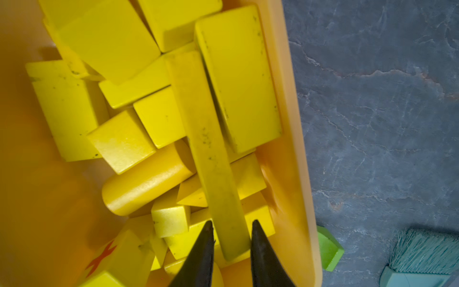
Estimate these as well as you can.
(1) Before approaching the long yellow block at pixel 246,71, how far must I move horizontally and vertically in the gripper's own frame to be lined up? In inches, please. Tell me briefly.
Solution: You'd move 0.3 inches to the right and 3.2 inches up.
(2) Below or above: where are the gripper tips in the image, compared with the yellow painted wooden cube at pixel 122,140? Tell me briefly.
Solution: In the image, the gripper tips are below the yellow painted wooden cube at pixel 122,140.
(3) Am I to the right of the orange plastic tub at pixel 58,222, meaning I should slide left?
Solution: Yes
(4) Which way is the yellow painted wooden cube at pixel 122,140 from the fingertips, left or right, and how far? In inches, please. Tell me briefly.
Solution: Around 2.7 inches to the left.
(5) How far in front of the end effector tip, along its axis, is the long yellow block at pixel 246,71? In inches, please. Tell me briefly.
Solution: 0.7 inches ahead.
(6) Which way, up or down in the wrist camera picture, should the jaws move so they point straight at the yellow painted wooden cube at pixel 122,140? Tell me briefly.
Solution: That's a move up.
